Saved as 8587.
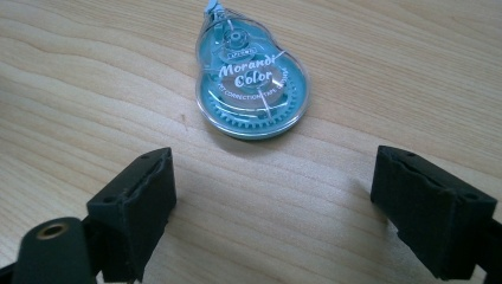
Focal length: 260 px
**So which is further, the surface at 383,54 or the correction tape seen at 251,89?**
surface at 383,54

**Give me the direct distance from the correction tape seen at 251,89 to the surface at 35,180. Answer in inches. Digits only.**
3.8

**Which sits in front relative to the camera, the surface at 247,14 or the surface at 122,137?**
surface at 122,137

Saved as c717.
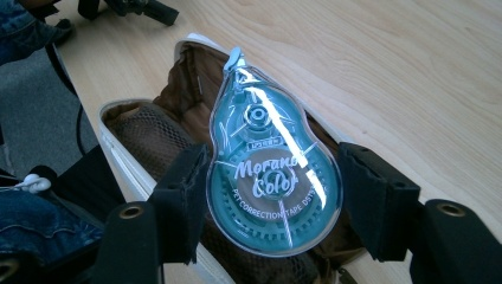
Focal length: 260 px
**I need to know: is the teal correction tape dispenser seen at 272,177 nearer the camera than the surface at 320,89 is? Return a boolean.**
True

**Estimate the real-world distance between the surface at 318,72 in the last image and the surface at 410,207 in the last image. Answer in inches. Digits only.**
9.8

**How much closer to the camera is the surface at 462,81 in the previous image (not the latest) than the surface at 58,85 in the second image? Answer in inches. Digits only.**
41.3

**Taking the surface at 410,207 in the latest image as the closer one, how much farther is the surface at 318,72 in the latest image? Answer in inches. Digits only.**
8.9

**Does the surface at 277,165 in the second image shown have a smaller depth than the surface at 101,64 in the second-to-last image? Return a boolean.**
True

